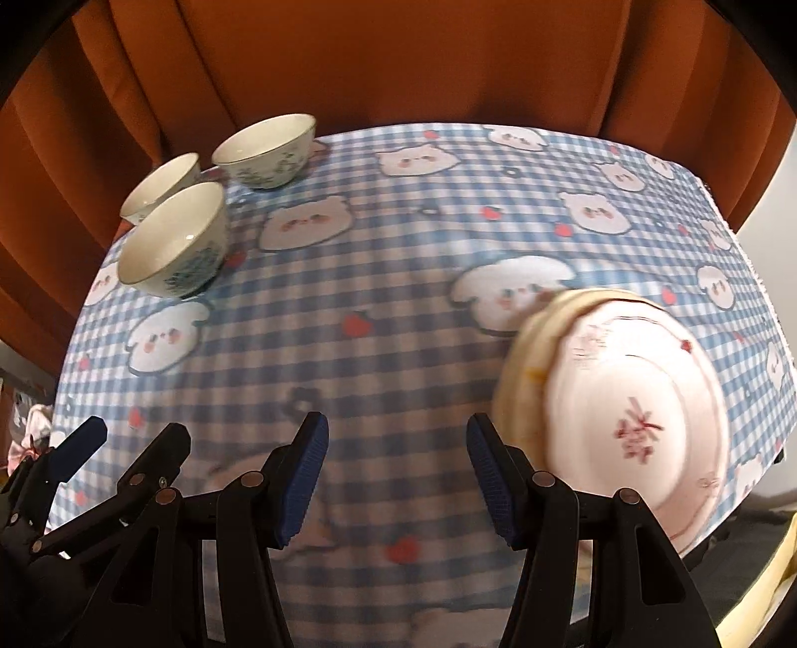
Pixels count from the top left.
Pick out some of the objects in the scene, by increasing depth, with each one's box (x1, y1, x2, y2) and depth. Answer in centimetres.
1. blue checkered tablecloth: [51, 124, 797, 648], 24.3 cm
2. white ceramic bowl: [212, 114, 316, 189], 24.6 cm
3. white ceramic bowl: [118, 182, 228, 297], 24.7 cm

